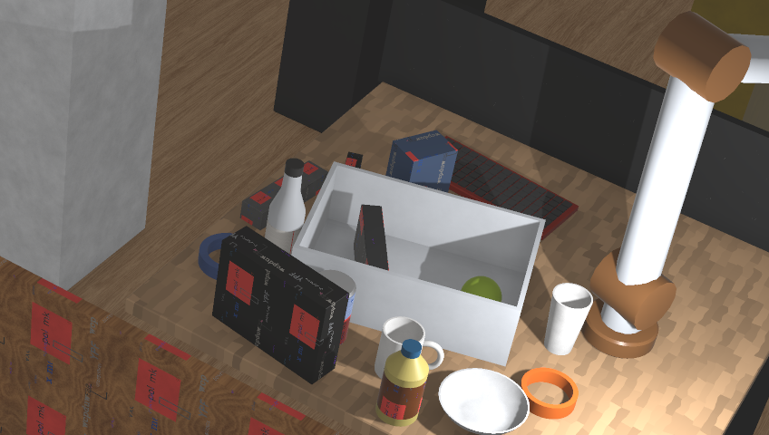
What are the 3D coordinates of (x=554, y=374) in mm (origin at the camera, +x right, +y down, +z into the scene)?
(275, 254, 2637)

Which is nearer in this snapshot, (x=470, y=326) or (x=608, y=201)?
(x=470, y=326)

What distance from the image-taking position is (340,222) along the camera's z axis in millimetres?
2892

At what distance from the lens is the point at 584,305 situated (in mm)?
2688

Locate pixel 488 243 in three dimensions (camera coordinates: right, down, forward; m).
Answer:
(0.181, 0.045, 2.845)

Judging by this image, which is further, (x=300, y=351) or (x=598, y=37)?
(x=598, y=37)

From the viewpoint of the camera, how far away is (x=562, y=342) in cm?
268.7

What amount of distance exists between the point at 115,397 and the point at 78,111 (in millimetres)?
1401

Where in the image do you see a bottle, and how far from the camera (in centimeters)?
[403,385], 246.1 centimeters

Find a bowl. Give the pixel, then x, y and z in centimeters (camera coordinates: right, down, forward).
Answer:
(483,401), at (15.7, 29.2, 258.2)

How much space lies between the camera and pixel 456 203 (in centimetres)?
281.3

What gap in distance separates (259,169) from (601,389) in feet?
6.104

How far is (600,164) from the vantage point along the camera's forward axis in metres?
3.129

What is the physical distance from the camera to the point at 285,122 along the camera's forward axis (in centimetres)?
453.1

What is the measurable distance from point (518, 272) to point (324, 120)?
1713mm

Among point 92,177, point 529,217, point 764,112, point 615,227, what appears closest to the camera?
point 529,217

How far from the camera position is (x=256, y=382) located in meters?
3.689

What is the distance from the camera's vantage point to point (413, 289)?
2.618 meters

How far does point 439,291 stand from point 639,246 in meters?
0.330
